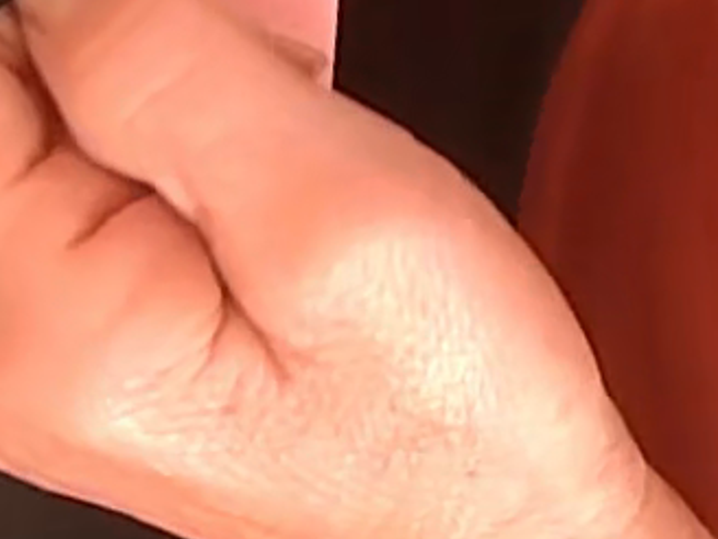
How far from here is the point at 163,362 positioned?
0.436 feet

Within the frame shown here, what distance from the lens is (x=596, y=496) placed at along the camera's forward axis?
0.158m

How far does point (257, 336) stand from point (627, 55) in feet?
0.783

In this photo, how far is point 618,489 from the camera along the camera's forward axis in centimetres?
16.0

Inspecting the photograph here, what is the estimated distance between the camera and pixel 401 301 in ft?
0.443

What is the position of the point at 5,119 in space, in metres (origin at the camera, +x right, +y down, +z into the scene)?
(-0.040, -0.017, 0.137)

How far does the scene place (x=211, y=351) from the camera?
0.134m

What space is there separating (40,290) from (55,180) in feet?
0.043

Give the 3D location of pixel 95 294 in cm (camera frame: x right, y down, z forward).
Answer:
(-2.8, 0.3, 13.1)

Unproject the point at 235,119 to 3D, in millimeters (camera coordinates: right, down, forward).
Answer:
(-13, -16, 129)

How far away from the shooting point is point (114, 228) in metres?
0.135

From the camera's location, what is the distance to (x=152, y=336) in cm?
13.2

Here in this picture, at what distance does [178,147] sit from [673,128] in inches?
8.49

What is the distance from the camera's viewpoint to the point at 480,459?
0.482 feet

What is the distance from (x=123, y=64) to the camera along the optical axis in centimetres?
13.0

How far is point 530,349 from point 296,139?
3.7cm
